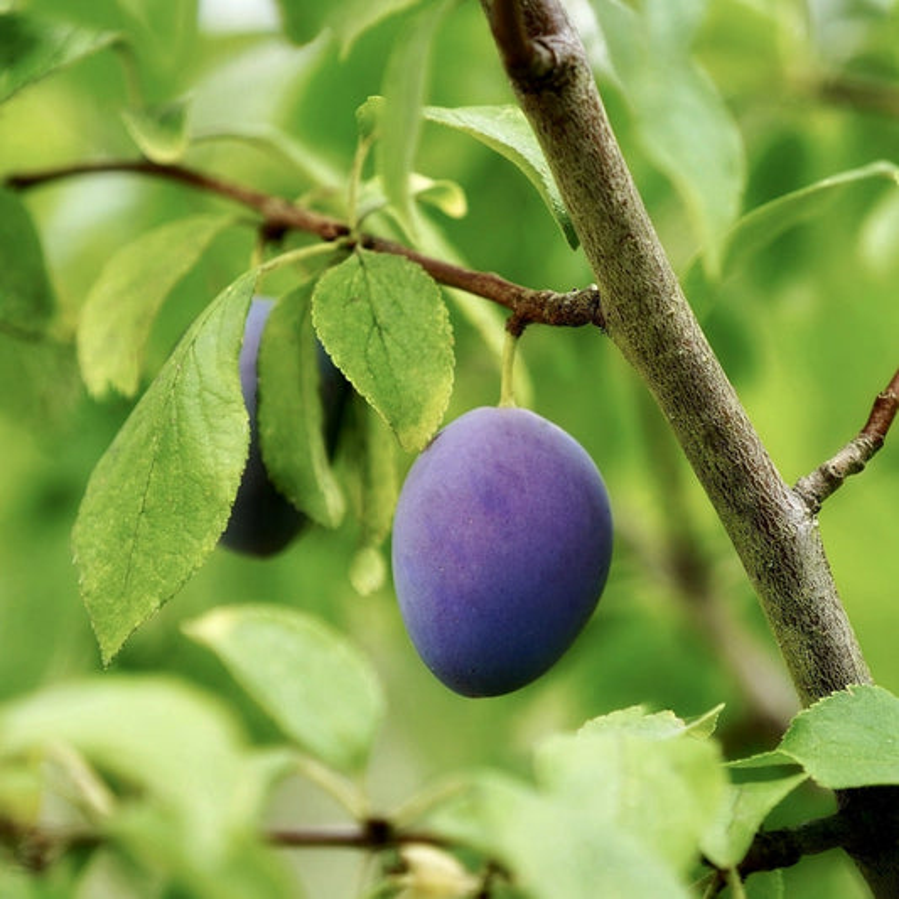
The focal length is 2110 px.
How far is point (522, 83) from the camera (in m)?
0.284
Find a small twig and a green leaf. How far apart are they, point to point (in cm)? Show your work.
Small twig: pixel (339, 231), depth ≈ 35.4 cm
Green leaf: pixel (167, 478), depth ≈ 32.1 cm
Gap in the image plane ≈ 4.8 cm
Depth gap = 35.4 - 32.1 = 3.3 cm
Total distance = √(gap in the image plane² + depth gap²) = √(4.8² + 3.3²) = 5.8 cm
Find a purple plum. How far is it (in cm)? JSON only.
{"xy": [498, 550], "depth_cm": 32.2}
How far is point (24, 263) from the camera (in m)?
0.392
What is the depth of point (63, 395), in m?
0.429
